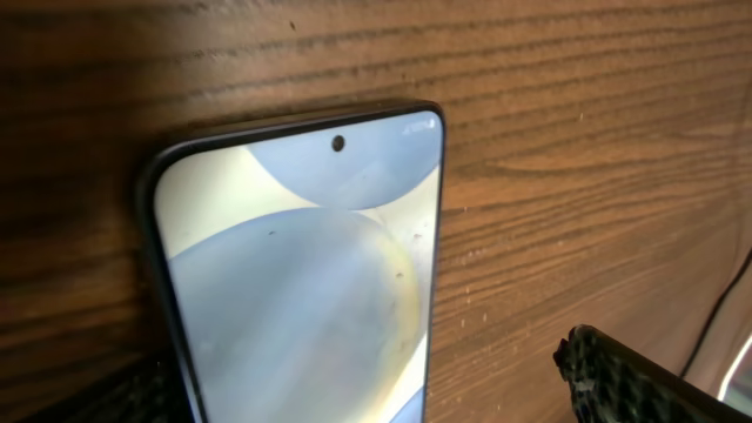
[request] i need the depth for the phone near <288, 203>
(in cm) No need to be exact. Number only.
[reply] 8
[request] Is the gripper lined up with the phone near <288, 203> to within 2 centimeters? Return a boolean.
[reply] False
